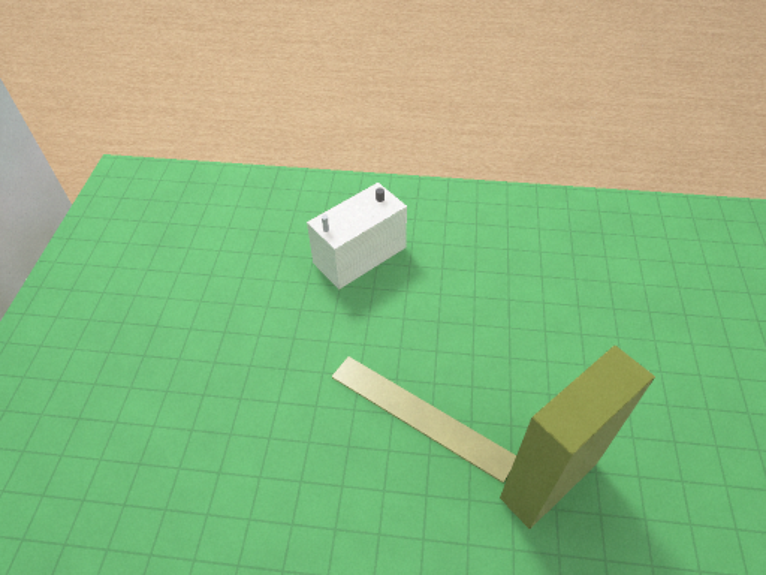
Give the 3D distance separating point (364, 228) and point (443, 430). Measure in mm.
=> 241
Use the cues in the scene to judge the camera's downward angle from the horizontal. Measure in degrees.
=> 52
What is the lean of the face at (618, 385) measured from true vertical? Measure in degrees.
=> 90
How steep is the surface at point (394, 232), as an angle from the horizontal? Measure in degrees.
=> 90
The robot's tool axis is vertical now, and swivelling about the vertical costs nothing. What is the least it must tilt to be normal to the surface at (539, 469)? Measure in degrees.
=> 90
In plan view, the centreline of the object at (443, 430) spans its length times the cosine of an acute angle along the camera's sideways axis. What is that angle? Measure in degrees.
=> 34
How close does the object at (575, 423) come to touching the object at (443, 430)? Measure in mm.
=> 8
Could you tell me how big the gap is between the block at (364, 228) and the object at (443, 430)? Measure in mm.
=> 98
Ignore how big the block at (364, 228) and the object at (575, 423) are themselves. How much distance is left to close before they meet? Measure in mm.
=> 297
